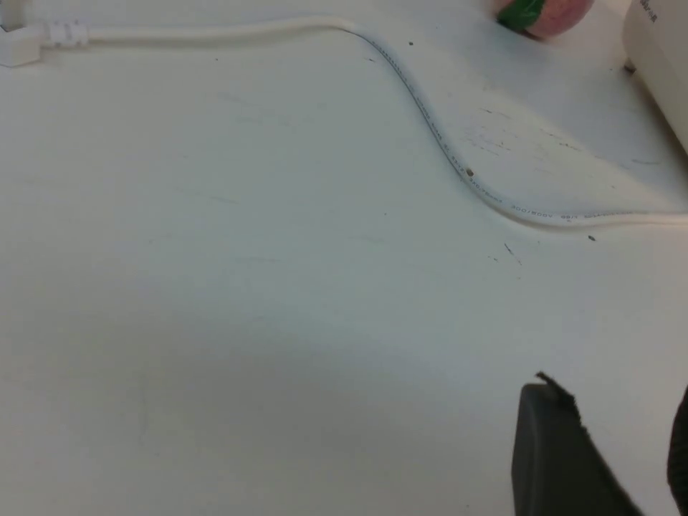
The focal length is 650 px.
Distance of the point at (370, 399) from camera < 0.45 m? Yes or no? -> Yes
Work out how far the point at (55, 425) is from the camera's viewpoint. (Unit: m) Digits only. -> 0.177
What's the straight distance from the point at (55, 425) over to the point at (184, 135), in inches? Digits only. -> 5.3
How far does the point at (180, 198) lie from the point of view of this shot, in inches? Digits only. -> 9.8
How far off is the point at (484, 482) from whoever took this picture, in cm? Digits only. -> 21.6
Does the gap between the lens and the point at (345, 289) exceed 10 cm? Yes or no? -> Yes
